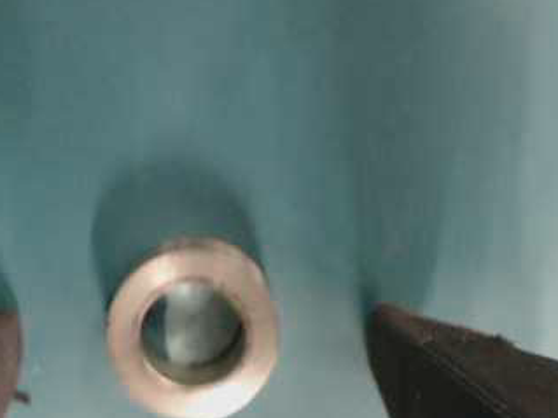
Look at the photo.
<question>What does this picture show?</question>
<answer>A copper-coloured metal ring sits on a teal surface, with dark gripper-like parts partly visible at the lower edges.</answer>
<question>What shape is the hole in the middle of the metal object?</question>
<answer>Round</answer>
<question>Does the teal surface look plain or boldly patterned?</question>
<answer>Plain, with soft shadows</answer>
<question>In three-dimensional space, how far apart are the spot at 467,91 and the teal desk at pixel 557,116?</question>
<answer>My estimate is 14 mm.</answer>
